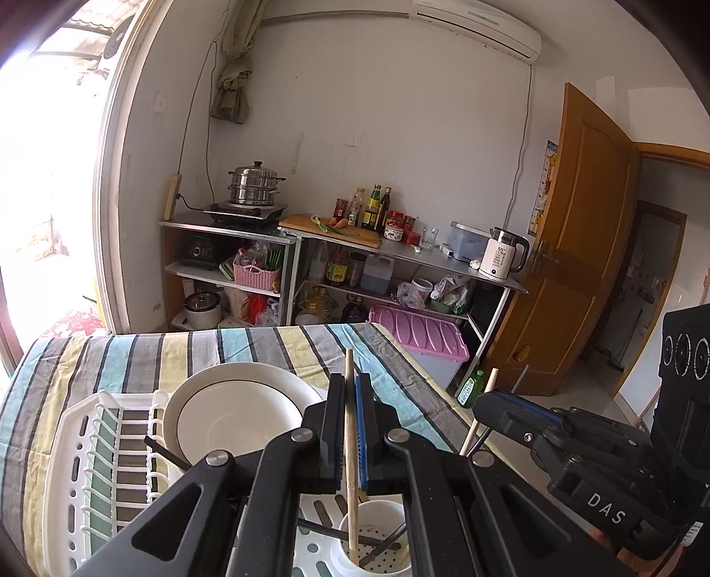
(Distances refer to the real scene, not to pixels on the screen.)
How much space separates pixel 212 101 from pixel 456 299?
183.6cm

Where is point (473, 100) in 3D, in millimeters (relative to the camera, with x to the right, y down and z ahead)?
(722, -1248, 1133)

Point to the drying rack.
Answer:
(76, 448)

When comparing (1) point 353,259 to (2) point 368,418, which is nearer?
(2) point 368,418

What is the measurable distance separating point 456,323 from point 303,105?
1.594 metres

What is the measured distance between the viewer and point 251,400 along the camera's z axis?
9.79 inches

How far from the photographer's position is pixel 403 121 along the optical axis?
1.252m

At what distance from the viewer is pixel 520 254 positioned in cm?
111.3

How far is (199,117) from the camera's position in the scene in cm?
100.0

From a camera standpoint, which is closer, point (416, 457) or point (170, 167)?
point (416, 457)

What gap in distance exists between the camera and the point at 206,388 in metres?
0.234

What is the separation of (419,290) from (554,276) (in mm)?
807

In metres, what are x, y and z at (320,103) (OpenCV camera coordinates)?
(-0.179, -1.192, 1.227)

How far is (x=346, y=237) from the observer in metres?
1.120

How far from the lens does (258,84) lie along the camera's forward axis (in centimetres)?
114.1

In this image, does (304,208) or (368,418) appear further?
(304,208)

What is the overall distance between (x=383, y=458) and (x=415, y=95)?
172.4 centimetres

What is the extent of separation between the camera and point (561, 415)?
11.0 cm
